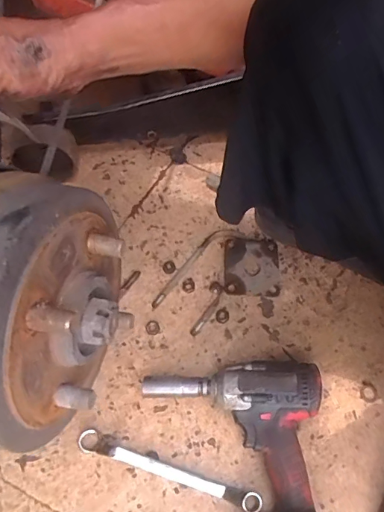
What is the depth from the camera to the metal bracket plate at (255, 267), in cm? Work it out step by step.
Edge pixels: (252, 239), (252, 296)
Actual span parallel to the image plane ≈ 8.2 cm
Apparent span = 296 - 239 = 57 px
Focal length ≈ 420 px
Depth = focal length × actual span / apparent span = 420 × 8.2 / 57 = 60.4 cm
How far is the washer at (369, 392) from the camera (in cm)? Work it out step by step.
Edge pixels: (368, 381), (368, 403)
Actual span parallel to the image plane ≈ 2.8 cm
Apparent span = 403 - 381 = 22 px
Depth = focal length × actual span / apparent span = 420 × 2.8 / 22 = 53.5 cm
